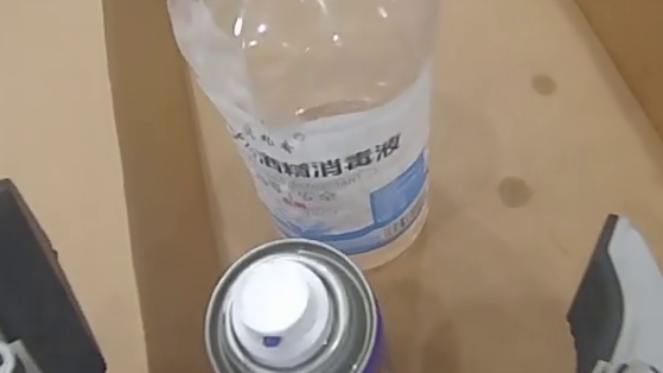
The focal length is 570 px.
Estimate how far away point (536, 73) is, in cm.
26.5
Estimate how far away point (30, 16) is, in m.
0.259
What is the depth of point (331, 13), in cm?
11.8
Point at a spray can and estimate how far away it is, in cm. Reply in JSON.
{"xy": [295, 346], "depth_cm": 12.5}
